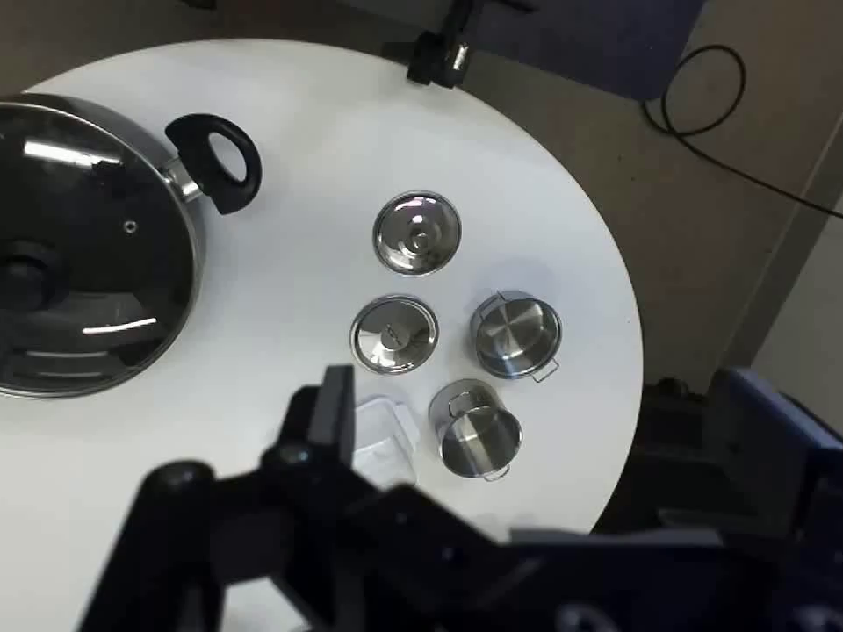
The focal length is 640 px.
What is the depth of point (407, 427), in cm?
75.7
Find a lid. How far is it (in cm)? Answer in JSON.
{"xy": [22, 235], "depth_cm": 54.1}
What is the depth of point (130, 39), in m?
1.231
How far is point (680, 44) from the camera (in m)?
0.534
